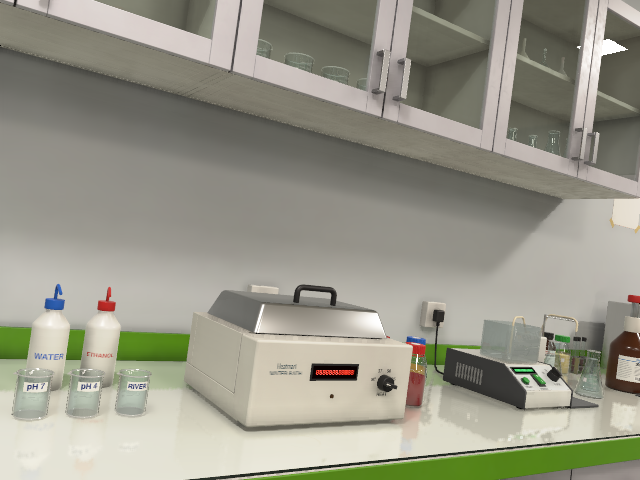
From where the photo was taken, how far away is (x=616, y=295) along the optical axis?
100.73 inches

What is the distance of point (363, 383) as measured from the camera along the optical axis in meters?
1.121

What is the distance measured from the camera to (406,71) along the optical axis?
140.2 centimetres

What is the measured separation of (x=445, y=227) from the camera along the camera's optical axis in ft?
6.495

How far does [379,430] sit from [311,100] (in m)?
0.738

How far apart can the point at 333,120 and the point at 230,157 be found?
29.1 cm

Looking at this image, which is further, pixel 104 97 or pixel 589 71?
pixel 589 71

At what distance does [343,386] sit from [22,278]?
29.90 inches

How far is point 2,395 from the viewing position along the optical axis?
101.5 cm

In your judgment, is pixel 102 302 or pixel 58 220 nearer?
pixel 102 302

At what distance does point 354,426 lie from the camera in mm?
1115

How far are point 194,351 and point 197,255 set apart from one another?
350 mm

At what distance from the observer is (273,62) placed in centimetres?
124.5

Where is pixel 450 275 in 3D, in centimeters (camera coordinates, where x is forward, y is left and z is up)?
(200.4, -45.2, -12.3)

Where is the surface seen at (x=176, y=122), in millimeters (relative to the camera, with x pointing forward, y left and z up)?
(1460, 362, 297)

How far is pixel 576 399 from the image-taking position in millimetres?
1648

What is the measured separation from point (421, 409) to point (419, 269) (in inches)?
26.69

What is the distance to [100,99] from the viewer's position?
136.0 centimetres

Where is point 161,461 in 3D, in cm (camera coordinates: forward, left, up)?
(81.7, 22.4, -31.3)

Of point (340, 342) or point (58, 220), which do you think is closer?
point (340, 342)

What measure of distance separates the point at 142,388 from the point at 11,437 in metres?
0.219

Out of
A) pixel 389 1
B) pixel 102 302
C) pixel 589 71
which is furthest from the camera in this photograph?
pixel 589 71

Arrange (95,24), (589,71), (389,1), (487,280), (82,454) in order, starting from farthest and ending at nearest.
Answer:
(487,280) > (589,71) > (389,1) > (95,24) > (82,454)
